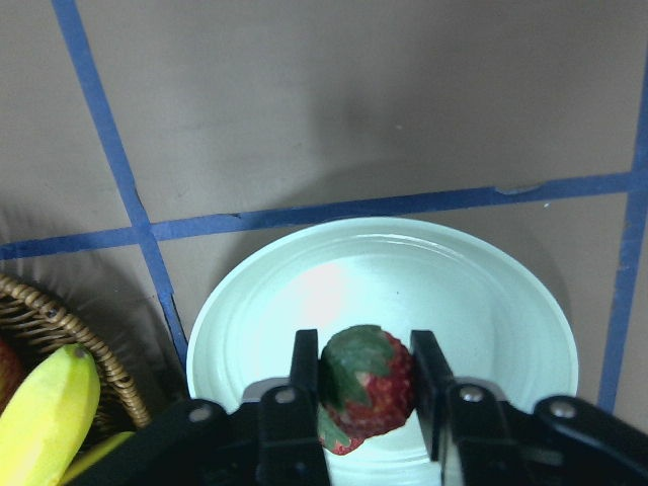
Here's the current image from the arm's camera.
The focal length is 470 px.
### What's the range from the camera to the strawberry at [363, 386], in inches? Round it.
5 inches.

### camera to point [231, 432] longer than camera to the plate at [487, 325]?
No.

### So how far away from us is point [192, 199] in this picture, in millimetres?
231 millimetres.

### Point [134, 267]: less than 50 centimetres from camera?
Yes.

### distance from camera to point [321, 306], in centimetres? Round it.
24 centimetres.

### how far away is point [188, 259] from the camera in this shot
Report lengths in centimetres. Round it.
25 centimetres.

